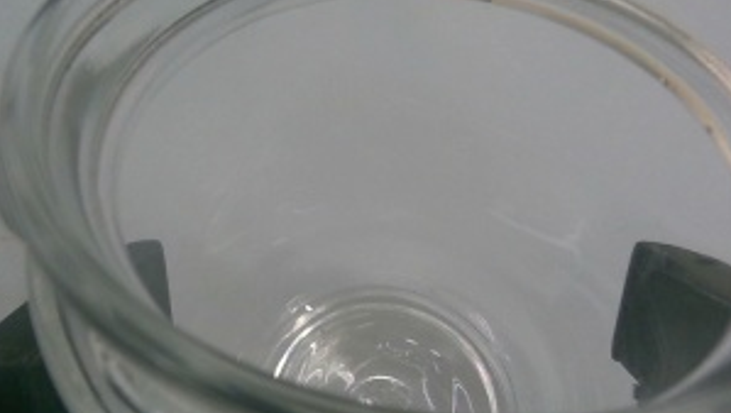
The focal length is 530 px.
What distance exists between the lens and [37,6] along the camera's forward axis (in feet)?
0.904

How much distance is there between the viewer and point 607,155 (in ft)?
0.764

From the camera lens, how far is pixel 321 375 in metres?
0.158

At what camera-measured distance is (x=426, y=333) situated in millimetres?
168

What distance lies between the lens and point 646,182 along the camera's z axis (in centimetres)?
22.6

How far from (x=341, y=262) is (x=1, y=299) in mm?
113

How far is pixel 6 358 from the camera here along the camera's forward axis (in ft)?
0.189

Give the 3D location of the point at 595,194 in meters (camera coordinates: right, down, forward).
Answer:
(0.092, -0.005, 0.218)

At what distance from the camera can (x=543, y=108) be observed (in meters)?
0.247

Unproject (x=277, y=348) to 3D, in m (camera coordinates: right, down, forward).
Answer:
(-0.028, 0.045, 0.165)

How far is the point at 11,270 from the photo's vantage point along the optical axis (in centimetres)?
17.3

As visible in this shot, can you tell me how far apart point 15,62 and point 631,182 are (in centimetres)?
28.0

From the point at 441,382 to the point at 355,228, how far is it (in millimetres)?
66

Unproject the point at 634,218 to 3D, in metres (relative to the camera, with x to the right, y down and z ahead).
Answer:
(0.105, 0.005, 0.212)

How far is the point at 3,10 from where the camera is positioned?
0.272m

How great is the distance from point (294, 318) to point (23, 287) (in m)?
0.091

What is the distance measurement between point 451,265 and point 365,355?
0.049 meters

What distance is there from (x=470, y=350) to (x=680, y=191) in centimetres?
12.4
